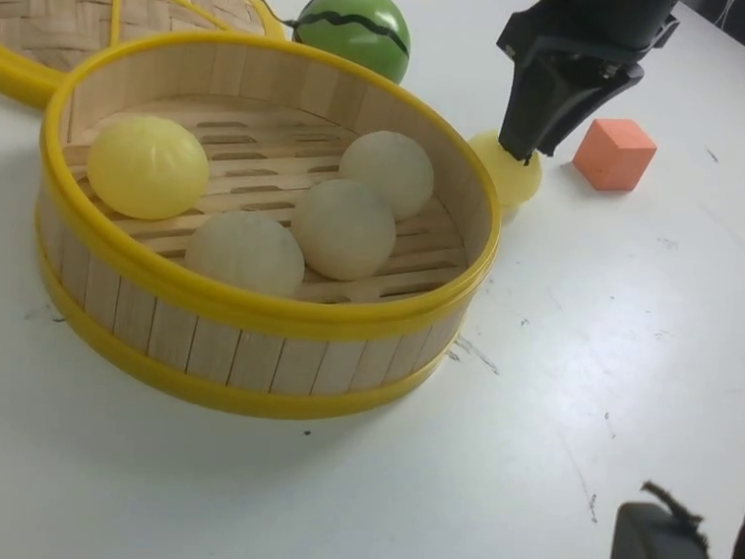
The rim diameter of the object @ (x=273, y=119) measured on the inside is 21.0 cm.
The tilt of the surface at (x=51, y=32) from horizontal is 15°.
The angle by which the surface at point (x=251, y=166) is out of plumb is 87°.
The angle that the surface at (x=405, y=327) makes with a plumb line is 2°.
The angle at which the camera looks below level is 39°.
